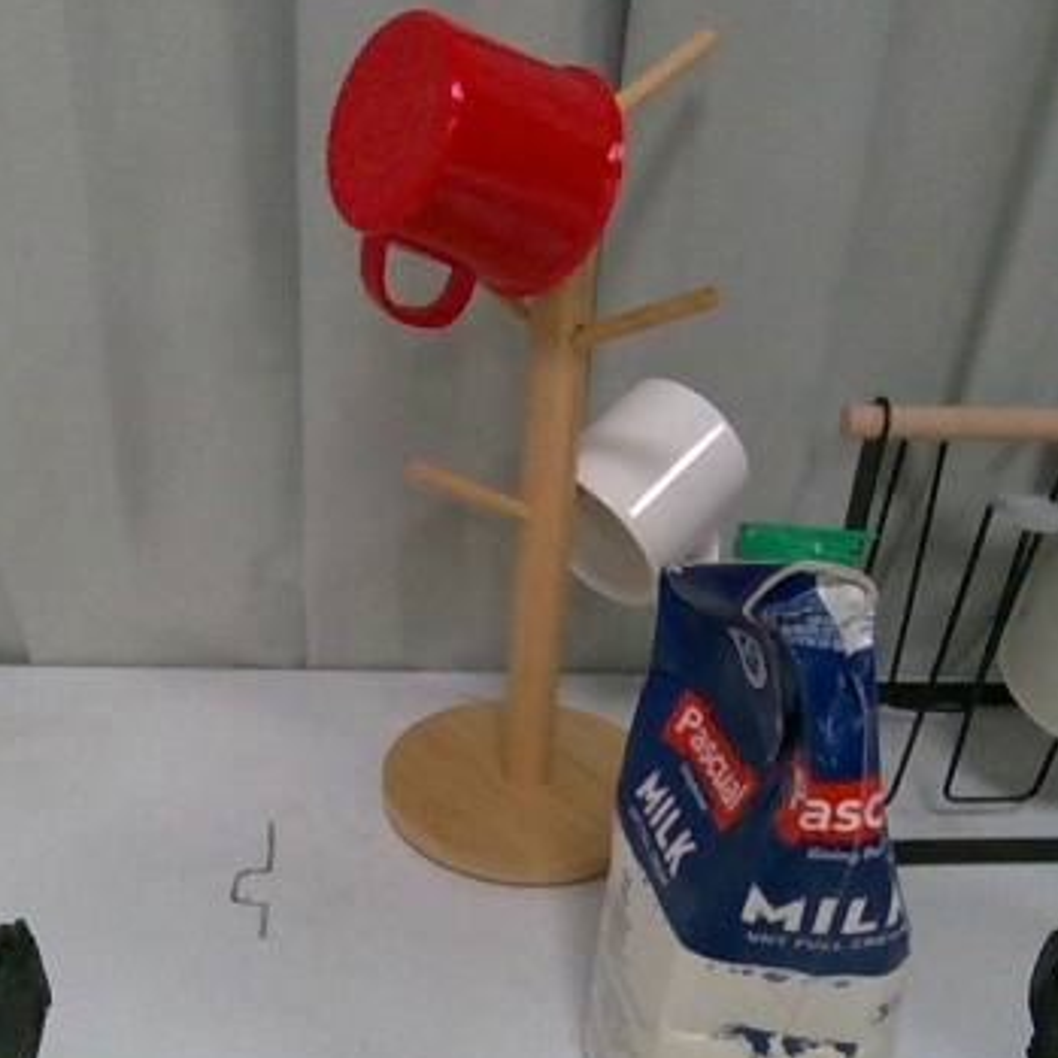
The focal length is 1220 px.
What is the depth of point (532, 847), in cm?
49.6
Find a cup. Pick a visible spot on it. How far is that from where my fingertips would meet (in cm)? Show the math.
Where the fingertips would meet: at (509, 938), depth ≈ 10.2 cm
Cup: at (474, 150), depth ≈ 34.1 cm
Ahead = object depth - fingertip depth = 34.1 - 10.2 = 23.9 cm
Right of the fingertips ≈ 1.1 cm
Down from the fingertips ≈ -17.2 cm
Straight-line distance = √(ahead² + right² + down²) = √(23.9² + 1.1² + (-17.2)²) = 29.5 cm
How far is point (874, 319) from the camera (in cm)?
51.7
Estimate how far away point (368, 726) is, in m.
0.59
